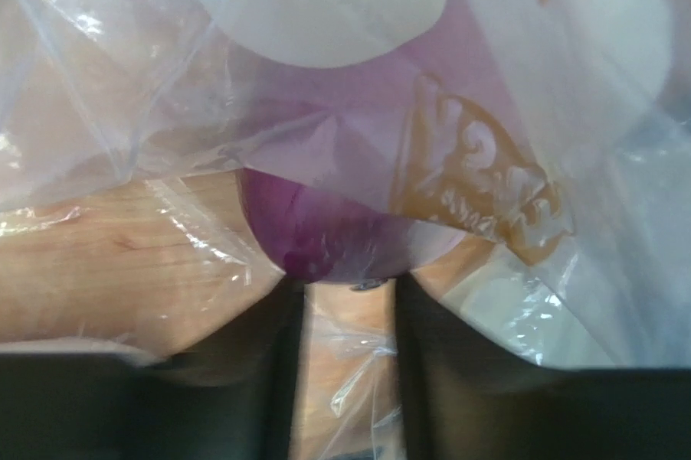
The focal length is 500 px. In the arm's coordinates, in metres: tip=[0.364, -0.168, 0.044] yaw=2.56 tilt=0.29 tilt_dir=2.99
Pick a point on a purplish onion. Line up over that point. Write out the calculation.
Purplish onion: at (339, 233)
Where the gripper would land: (326, 194)
Gap right in the image ≈ -0.005 m (as if seen from straight overhead; perspective puts the point's pixel right of the landing spot)
Gap up in the image ≈ 0.026 m (as if seen from straight overhead; perspective puts the point's pixel below the landing spot)
Image right, in the arm's axes = (cos(yaw), sin(yaw)) = (cos(2.56), sin(2.56)) = (-0.836, 0.549)
Image up, in the arm's axes = (-sin(yaw), cos(yaw)) = (-0.549, -0.836)
Move = gap right × image right + gap up × image up = -0.005 × (-0.836, 0.549) + 0.026 × (-0.549, -0.836) = (-0.010, -0.024) m
Target = tip + move = (0.364, -0.168) + (-0.010, -0.024) = (0.354, -0.192) m
Length of the move = √((-0.010)² + (-0.024)²) = 0.026 m
Lined up already (within 0.02 m)? 0.026 ≥ 0.02, so no
